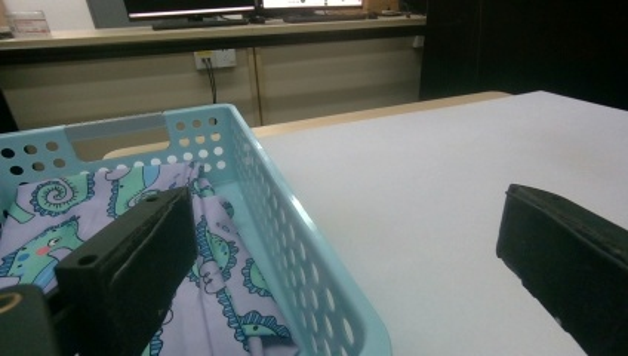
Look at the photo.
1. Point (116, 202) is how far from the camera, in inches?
I'd estimate 10.8 in.
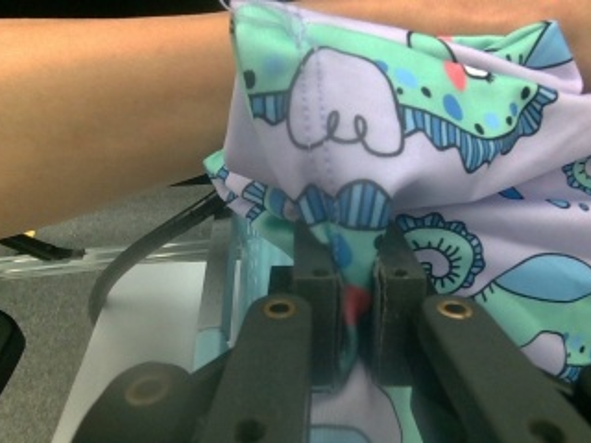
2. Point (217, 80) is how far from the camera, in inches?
I'd estimate 6.3 in.
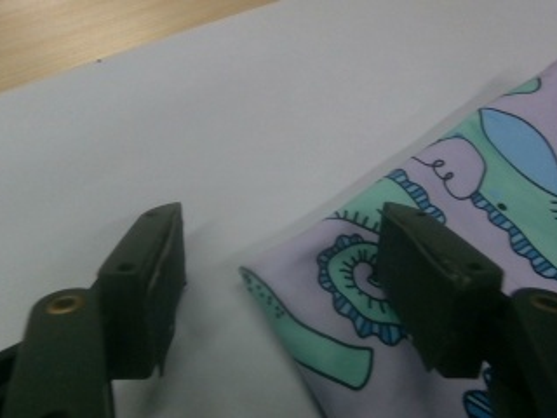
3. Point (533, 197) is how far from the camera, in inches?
I'd estimate 4.9 in.
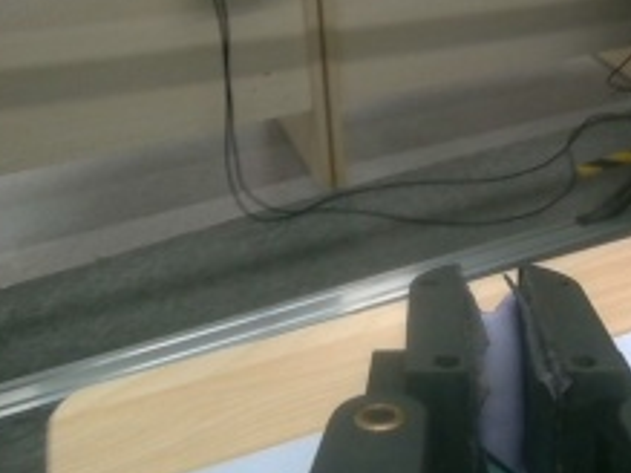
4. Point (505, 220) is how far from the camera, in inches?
I'd estimate 60.3 in.
